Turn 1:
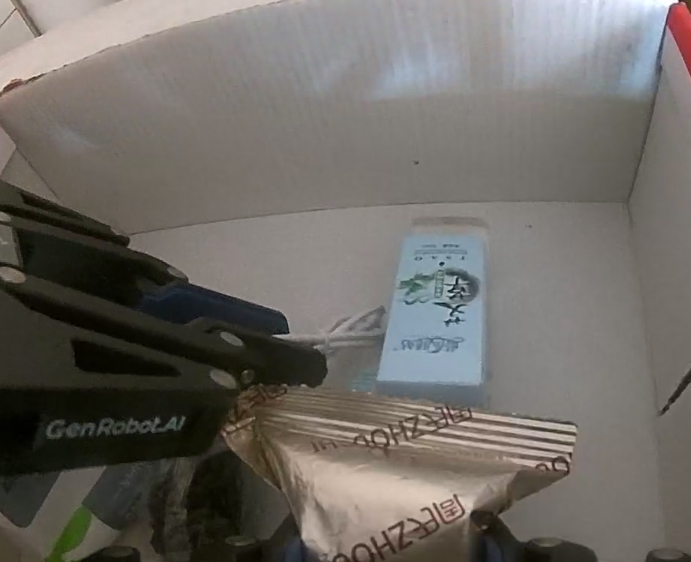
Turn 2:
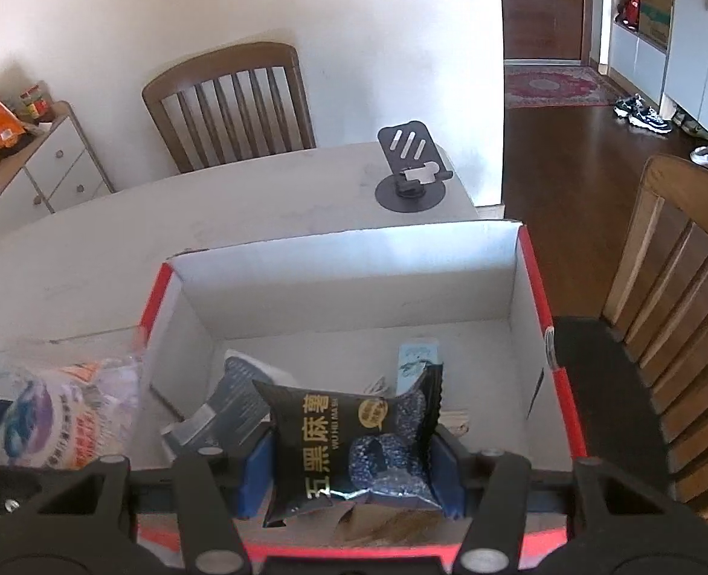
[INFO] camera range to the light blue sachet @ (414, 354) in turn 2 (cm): 33.3
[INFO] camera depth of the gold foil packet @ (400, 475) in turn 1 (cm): 11.8
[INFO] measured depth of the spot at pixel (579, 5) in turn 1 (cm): 15.7
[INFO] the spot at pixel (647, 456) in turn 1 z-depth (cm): 17.3
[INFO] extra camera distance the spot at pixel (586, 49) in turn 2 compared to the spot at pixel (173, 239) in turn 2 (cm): 190.4
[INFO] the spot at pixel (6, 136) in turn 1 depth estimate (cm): 22.2
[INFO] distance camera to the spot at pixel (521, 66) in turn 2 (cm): 254.4
